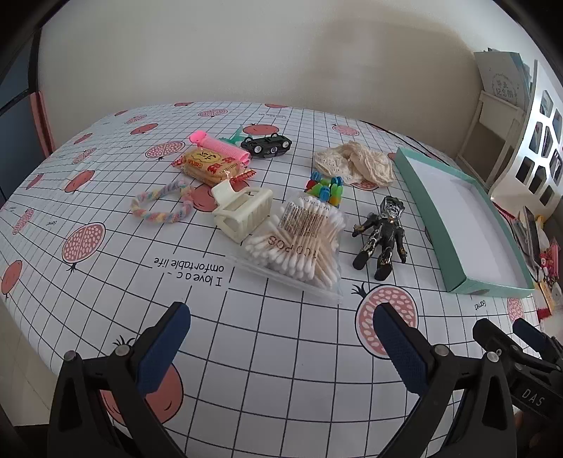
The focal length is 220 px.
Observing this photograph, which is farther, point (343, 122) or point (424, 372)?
point (343, 122)

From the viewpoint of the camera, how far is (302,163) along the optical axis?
0.300m

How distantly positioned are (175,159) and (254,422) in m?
0.348

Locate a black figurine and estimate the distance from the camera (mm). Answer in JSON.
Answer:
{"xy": [382, 233], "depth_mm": 191}

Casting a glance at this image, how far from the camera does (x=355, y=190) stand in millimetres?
268

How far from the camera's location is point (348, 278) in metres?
0.182

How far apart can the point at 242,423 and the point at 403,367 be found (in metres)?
0.106

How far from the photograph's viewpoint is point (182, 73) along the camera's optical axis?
1.568ft

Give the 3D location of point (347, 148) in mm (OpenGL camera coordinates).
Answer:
(105, 137, -288)

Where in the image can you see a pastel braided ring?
(162, 208)

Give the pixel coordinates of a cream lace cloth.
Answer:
(355, 166)

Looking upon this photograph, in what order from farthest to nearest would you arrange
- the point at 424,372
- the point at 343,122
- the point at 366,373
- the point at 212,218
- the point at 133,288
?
the point at 343,122
the point at 212,218
the point at 133,288
the point at 366,373
the point at 424,372

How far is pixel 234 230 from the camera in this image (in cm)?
19.5

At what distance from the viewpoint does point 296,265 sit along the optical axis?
0.163 metres

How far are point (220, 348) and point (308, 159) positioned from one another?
276mm

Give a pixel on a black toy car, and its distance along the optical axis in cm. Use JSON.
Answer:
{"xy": [266, 143], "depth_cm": 29.8}

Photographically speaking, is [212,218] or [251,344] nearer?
[251,344]

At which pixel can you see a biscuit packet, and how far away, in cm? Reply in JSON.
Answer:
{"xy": [211, 166], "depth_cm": 24.3}

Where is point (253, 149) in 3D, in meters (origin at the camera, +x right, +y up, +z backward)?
(-0.035, 0.132, -0.294)

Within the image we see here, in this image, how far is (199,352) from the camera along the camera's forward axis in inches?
5.21

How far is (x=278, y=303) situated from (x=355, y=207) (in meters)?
0.152

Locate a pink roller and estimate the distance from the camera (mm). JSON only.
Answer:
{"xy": [218, 144], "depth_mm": 280}

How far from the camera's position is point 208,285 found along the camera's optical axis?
16.8cm
